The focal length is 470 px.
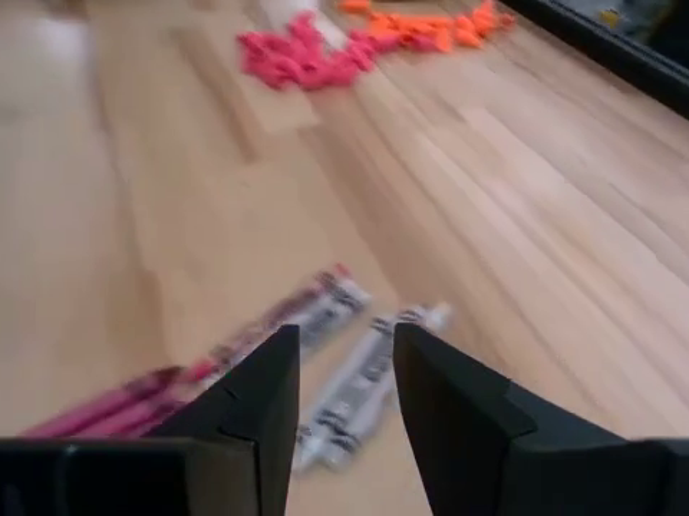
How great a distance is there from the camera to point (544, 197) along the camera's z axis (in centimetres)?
28.7

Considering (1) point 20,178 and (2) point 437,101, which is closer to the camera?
(1) point 20,178

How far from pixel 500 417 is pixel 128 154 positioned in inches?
11.05

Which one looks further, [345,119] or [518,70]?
[518,70]

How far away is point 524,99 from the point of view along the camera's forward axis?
35.9 centimetres

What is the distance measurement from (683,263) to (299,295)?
0.206 metres

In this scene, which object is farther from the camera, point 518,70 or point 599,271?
point 518,70

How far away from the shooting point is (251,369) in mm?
78

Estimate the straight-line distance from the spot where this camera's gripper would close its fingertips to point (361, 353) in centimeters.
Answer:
9.5

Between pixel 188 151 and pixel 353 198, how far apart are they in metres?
0.110

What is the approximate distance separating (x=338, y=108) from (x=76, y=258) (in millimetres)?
199

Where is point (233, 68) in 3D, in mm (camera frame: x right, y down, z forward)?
(-87, -149, 359)

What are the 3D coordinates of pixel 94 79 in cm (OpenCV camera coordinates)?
(-18.8, -13.4, 33.5)

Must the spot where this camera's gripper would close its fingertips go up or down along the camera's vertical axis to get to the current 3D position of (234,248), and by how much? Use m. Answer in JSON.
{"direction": "up", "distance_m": 0.024}

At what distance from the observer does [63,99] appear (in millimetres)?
315

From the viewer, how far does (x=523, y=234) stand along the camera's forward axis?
264mm

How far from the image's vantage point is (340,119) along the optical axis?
1.058 ft

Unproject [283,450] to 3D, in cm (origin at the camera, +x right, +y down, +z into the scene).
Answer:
(-1.1, 3.4, 8.1)

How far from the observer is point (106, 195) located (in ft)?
0.840

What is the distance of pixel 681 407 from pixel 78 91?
39.8 centimetres

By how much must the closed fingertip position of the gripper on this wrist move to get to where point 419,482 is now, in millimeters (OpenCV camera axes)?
(25, 63, 63)

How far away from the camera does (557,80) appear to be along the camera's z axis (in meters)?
0.383

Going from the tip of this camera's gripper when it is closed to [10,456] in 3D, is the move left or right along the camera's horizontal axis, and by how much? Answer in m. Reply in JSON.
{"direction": "left", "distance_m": 0.027}

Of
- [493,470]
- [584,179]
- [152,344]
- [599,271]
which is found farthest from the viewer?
[584,179]

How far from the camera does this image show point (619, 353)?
0.716ft

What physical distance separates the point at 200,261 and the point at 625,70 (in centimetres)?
36.7

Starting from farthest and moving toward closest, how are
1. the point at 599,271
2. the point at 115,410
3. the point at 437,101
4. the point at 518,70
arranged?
the point at 518,70, the point at 437,101, the point at 599,271, the point at 115,410
